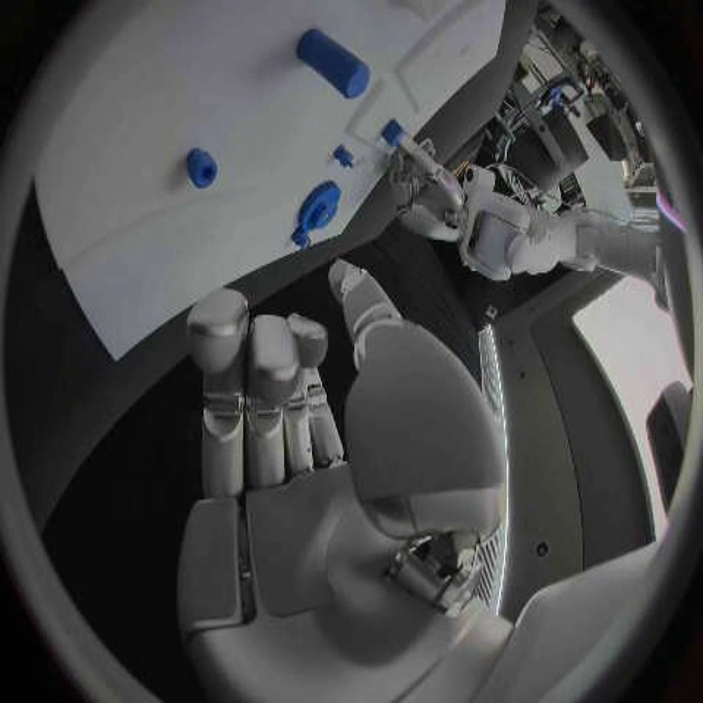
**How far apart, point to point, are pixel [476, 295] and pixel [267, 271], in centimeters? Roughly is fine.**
Roughly 271 cm.

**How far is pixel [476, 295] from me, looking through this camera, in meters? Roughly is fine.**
Roughly 2.21 m.

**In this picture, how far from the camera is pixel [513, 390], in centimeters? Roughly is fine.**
It's roughly 154 cm from the lens.

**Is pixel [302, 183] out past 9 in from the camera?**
No

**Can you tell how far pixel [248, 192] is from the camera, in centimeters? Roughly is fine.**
I'd say 12 cm.

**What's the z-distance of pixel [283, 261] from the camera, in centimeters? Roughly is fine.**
Estimated at 30 cm.

